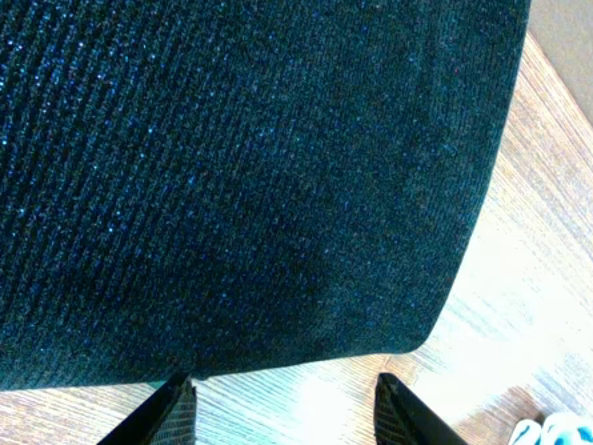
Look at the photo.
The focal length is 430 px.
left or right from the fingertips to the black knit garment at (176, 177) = left
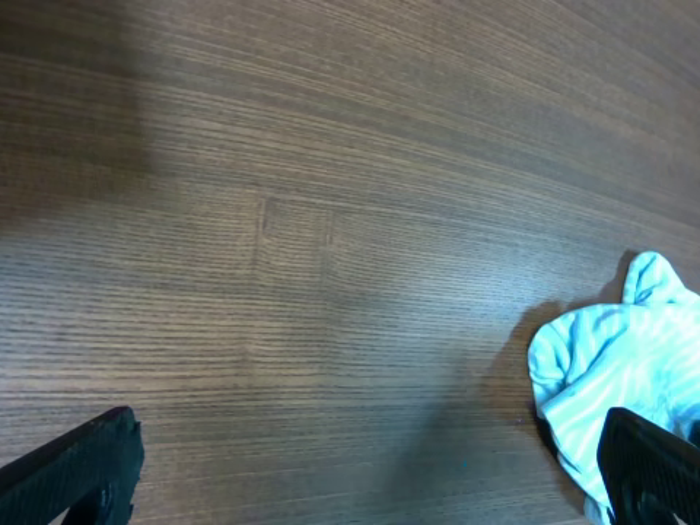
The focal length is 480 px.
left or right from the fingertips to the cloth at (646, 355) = right
